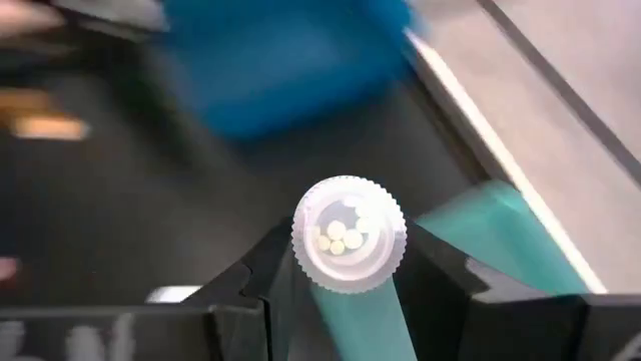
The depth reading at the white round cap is 9cm.
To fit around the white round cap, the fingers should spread 3cm.
